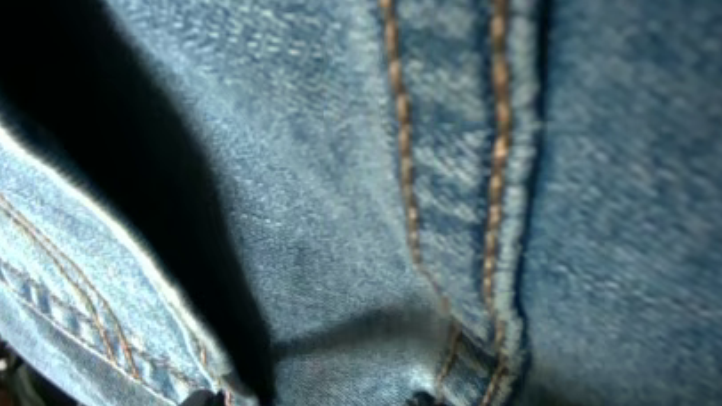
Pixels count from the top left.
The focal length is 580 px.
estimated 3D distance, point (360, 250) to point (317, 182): 11 mm
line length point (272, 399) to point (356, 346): 33 mm
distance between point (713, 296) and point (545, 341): 19 mm
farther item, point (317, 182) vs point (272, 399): point (272, 399)
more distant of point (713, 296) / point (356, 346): point (356, 346)
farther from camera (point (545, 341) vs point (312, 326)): point (312, 326)
